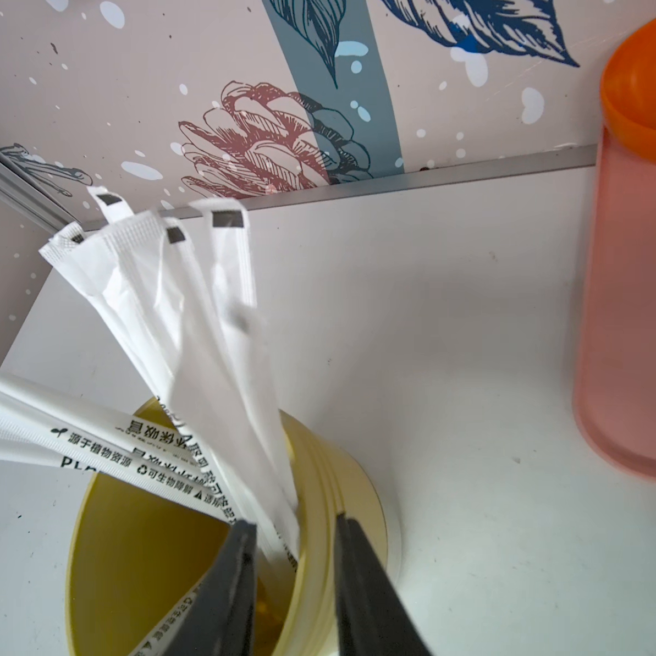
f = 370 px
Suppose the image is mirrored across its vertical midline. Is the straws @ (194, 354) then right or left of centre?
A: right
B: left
A

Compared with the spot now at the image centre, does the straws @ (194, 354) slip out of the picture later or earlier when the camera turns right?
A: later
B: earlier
B

